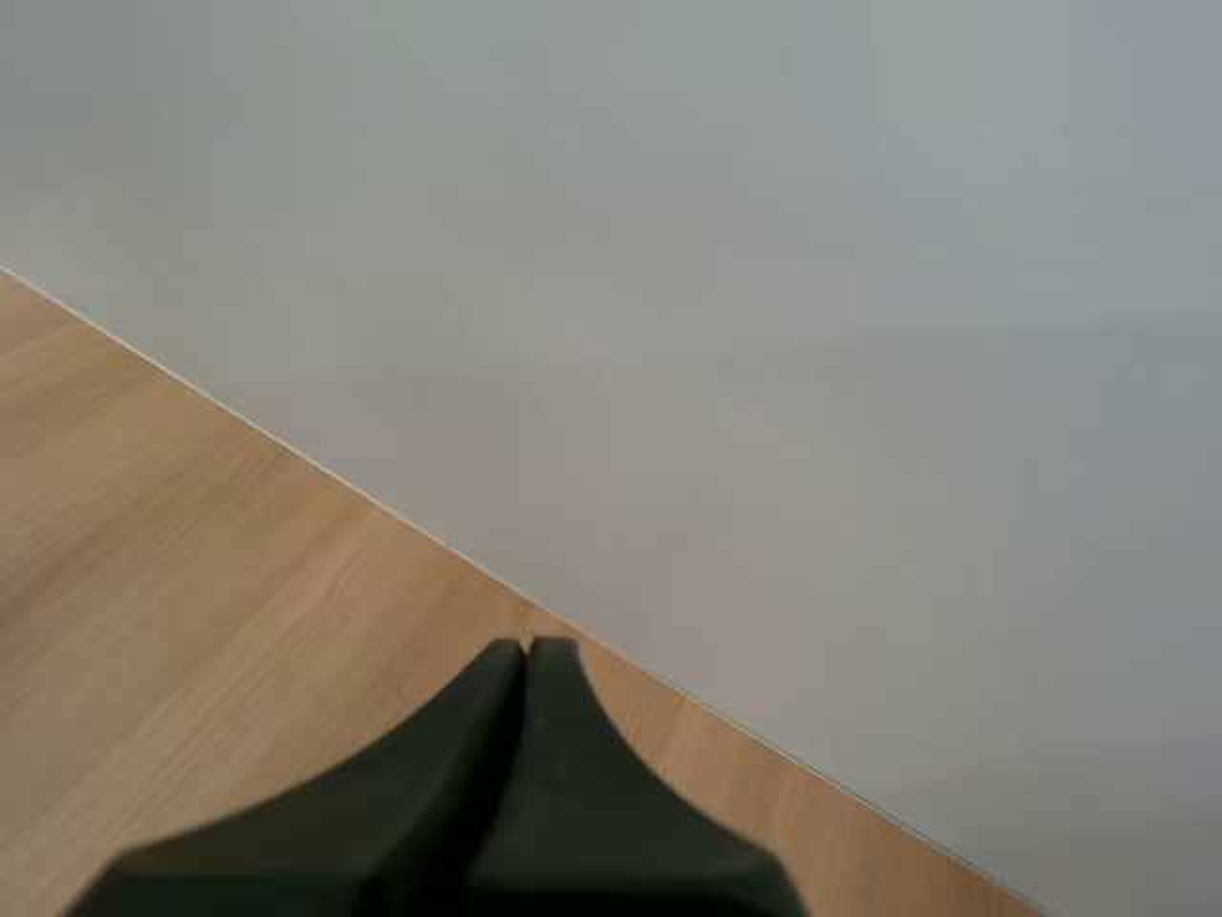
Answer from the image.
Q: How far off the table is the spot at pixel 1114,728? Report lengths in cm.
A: 17.9
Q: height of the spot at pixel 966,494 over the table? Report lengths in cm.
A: 26.0
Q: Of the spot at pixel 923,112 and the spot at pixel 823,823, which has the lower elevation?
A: spot at pixel 823,823
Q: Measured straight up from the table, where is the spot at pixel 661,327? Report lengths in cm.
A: 25.8
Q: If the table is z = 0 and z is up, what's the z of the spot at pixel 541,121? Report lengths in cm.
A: 32.0
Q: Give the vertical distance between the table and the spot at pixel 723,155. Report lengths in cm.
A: 34.3
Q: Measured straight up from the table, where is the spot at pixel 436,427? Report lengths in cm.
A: 10.9
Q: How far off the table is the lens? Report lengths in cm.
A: 45.4
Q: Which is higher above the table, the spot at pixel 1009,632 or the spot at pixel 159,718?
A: spot at pixel 1009,632
